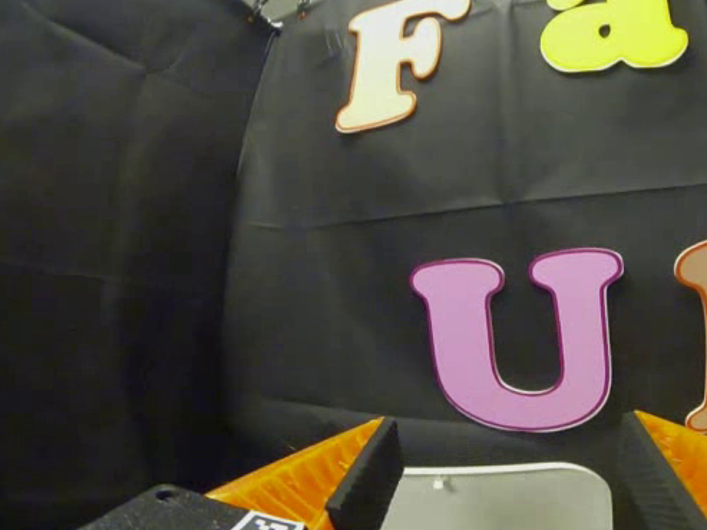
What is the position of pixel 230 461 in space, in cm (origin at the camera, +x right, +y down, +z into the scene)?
(-27.9, 44.1, 81.3)

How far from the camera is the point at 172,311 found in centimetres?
73.8

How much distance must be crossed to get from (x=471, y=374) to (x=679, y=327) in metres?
0.298

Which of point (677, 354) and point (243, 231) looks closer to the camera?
point (677, 354)

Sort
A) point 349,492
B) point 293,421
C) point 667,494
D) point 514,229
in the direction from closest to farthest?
point 667,494 < point 349,492 < point 514,229 < point 293,421

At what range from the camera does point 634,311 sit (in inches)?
19.20

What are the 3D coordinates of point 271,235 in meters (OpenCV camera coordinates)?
(-0.156, -0.057, 0.847)

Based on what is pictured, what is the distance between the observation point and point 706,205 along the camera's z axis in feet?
1.396

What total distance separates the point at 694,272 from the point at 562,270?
0.173 m

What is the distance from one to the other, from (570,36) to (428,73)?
250 mm

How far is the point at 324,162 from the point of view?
2.650ft

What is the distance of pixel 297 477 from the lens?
0.392 feet

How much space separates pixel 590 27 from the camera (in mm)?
531

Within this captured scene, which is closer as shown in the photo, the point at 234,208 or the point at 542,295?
the point at 542,295

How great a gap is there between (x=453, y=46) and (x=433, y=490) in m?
0.732

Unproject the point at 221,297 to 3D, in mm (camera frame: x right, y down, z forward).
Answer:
(-258, 75, 852)

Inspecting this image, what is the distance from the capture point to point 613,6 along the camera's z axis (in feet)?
1.656

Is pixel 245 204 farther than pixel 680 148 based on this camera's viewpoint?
Yes

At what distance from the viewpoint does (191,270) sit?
0.784 m

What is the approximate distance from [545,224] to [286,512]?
55.5 cm

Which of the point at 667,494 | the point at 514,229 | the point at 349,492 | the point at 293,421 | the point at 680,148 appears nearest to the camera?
the point at 667,494

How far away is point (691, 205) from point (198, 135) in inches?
32.24

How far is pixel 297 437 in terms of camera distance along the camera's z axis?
30.68 inches
